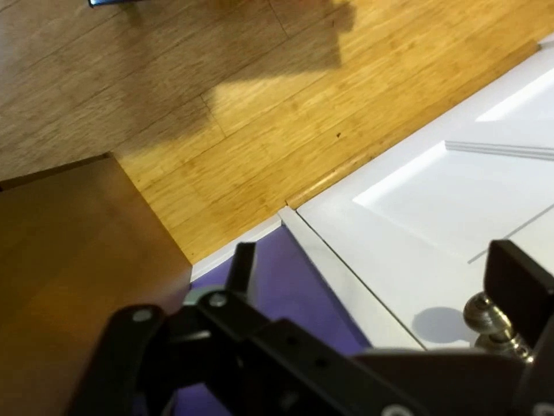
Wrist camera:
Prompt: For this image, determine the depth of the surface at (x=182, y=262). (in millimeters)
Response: Approx. 1199 millimeters

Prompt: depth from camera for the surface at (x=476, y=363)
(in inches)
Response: Approx. 3.6 inches

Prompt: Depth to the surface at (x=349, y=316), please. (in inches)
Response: Approx. 24.5 inches

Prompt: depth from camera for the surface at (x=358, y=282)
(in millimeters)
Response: Approx. 699 millimeters

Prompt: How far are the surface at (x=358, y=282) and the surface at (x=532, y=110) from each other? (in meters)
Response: Approx. 0.653 meters

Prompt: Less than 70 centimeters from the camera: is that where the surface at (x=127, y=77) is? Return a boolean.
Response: False

